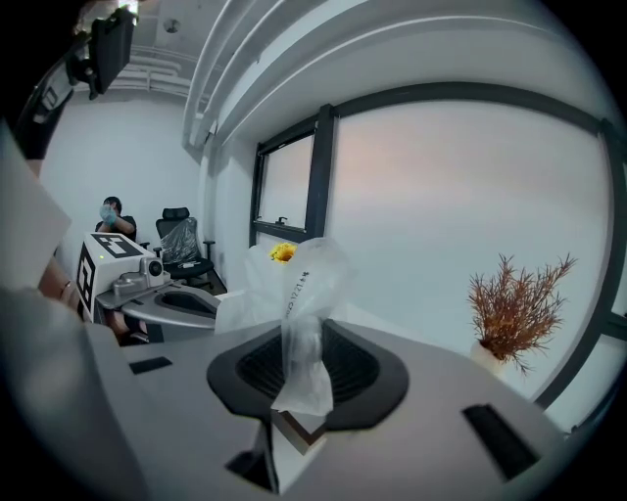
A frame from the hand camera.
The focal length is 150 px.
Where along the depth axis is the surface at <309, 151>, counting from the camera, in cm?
That's 94.8 cm.
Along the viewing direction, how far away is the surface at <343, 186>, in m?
Roughly 0.842 m.
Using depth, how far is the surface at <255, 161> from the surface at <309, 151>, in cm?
Looks like 78.4 cm.
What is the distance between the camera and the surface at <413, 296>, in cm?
The camera is 62.7 cm from the surface at <413, 296>.
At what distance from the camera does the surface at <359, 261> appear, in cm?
82.4 cm.
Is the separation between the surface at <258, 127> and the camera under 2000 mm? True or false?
True
